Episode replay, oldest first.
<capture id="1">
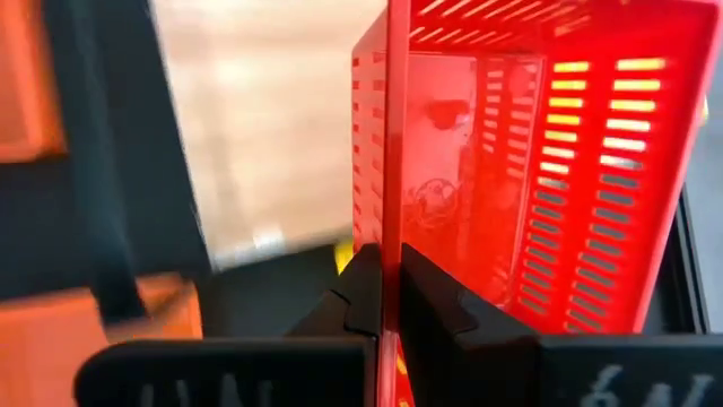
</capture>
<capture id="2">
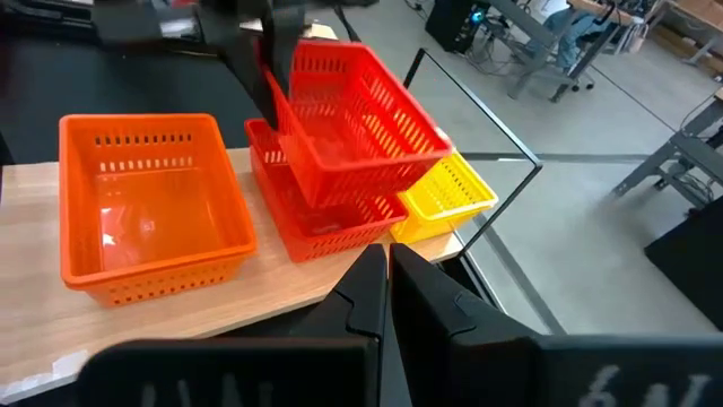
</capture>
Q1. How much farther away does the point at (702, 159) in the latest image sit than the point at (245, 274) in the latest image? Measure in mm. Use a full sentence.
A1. The camera's distance to the point at (702, 159) in the latest image is greater than its distance to the point at (245, 274) in the latest image by 1809 millimeters.

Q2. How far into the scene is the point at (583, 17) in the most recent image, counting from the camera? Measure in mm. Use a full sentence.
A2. The distance between the lens and the point at (583, 17) in the most recent image is 2880 millimeters.

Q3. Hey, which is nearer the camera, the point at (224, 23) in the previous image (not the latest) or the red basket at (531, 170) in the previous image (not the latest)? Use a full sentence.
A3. Of the point at (224, 23) in the previous image (not the latest) and the red basket at (531, 170) in the previous image (not the latest), the shallower in depth is the red basket at (531, 170) in the previous image (not the latest).

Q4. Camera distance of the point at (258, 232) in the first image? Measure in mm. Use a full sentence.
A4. From the lens, the point at (258, 232) in the first image is about 244 millimeters away.

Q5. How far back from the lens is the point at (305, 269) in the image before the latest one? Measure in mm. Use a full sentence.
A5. The range from the camera to the point at (305, 269) in the image before the latest one is 288 millimeters.

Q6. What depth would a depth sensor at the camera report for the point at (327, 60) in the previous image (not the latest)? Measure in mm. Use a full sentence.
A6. The point at (327, 60) in the previous image (not the latest) is at a depth of 261 millimeters.

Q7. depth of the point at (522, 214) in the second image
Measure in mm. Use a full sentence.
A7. Seen from the camera, the point at (522, 214) in the second image lies at a depth of 2182 millimeters.

